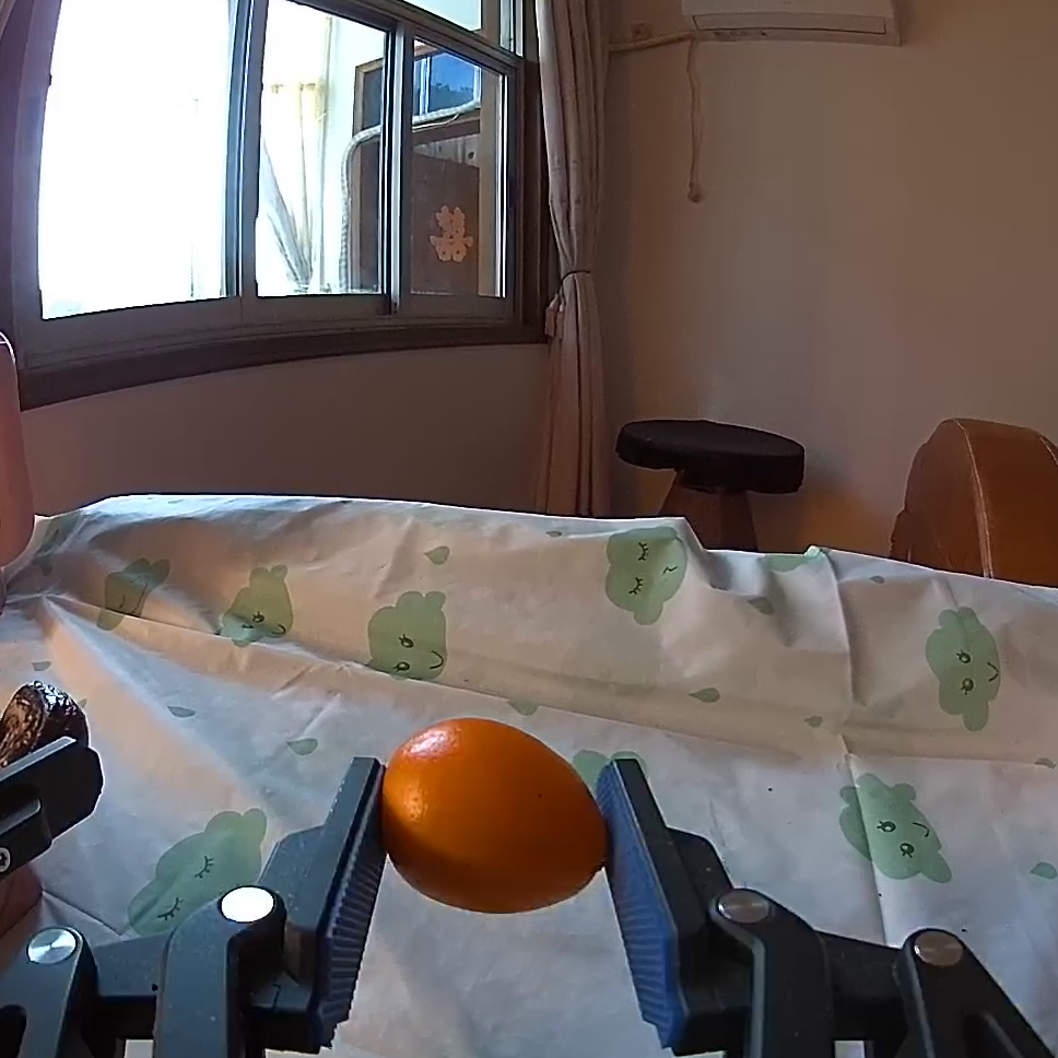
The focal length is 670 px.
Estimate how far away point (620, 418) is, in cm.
241.6
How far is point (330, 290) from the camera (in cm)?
158.7
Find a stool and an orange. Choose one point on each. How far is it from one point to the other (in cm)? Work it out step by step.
Stool: pixel (720, 462), depth ≈ 182.2 cm
Orange: pixel (490, 818), depth ≈ 10.0 cm
Gap across the image ≈ 79.7 cm
Depth gap = 182.2 - 10.0 = 172.2 cm
Distance = sqrt(gap across the image^2 + depth gap^2) = sqrt(79.7^2 + 172.2^2) = 189.7 cm
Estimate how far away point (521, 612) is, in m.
0.332
